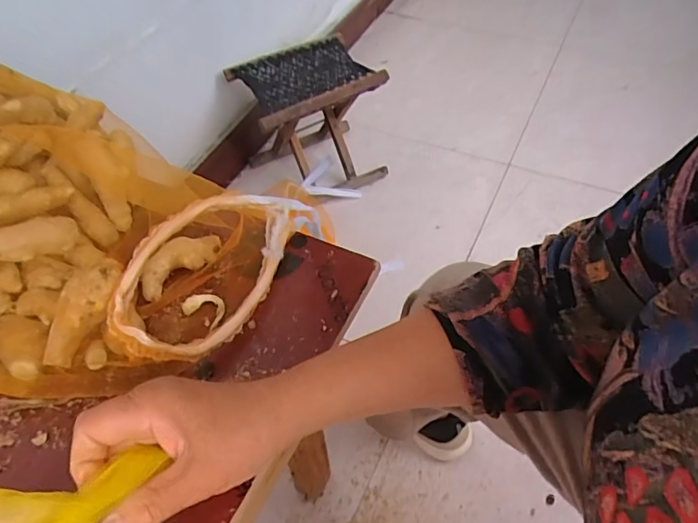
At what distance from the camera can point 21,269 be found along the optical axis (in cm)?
42.6

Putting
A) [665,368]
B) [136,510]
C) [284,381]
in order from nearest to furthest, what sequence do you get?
[665,368]
[136,510]
[284,381]

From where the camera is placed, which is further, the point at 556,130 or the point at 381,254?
the point at 556,130

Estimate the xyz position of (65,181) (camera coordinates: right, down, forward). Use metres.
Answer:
(-0.267, -0.076, 0.471)

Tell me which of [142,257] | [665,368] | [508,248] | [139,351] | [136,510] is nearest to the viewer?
[665,368]

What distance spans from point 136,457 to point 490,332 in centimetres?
22.5

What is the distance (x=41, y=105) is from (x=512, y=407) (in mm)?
497

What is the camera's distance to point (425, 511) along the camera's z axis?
2.503ft

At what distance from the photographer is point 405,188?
1216mm

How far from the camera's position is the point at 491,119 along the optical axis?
1450mm

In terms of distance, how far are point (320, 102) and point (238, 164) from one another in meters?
0.402

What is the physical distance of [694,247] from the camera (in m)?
0.227

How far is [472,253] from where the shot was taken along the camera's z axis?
1087mm

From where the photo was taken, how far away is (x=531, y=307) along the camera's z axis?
0.329m

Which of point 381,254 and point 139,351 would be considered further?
point 381,254

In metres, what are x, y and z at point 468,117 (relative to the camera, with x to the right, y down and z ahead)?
(0.344, -0.415, 1.438)

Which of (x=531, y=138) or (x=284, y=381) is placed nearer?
(x=284, y=381)

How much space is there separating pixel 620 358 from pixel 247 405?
0.679ft

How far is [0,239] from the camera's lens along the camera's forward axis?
39.0cm

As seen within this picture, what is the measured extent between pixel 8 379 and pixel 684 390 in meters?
0.448

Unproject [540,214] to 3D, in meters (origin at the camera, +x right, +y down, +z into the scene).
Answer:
(0.433, -0.107, 1.129)

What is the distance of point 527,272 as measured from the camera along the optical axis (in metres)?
0.337

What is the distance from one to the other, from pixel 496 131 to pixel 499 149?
4.14 inches
